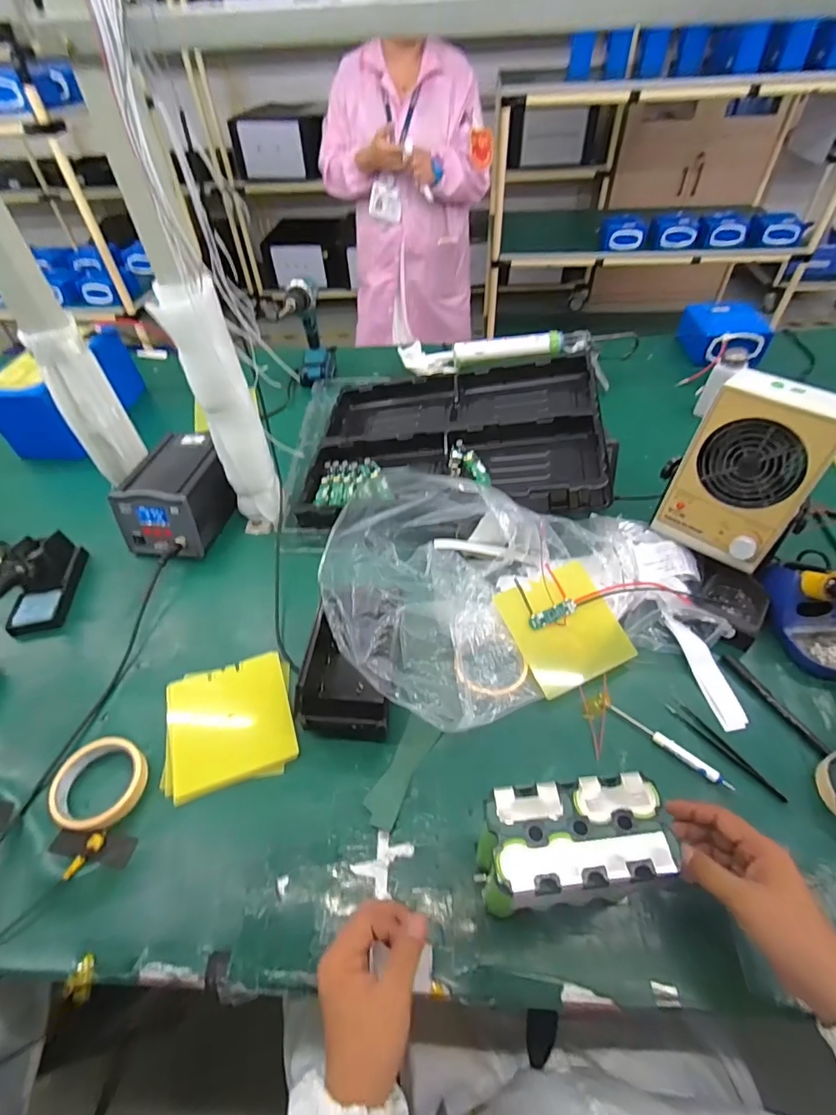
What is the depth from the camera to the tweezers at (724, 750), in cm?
54.2
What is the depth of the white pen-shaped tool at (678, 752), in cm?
54.3
